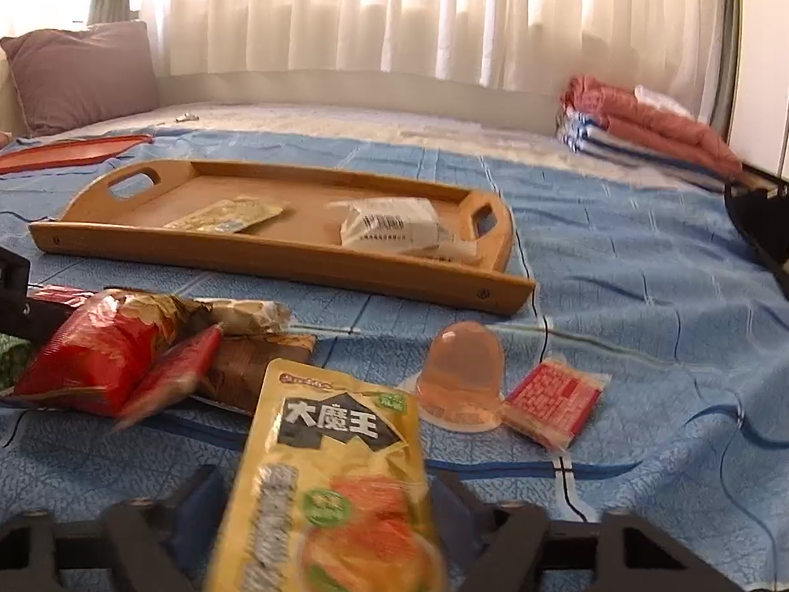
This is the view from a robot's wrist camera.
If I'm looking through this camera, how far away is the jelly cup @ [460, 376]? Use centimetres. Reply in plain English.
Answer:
Looks like 20.5 cm.
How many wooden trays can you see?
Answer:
There is one wooden tray.
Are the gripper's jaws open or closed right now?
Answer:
They look partly open, with a gold pouch visible between them.
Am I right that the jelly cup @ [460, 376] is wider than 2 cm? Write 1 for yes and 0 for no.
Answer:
1
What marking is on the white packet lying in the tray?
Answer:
A black barcode
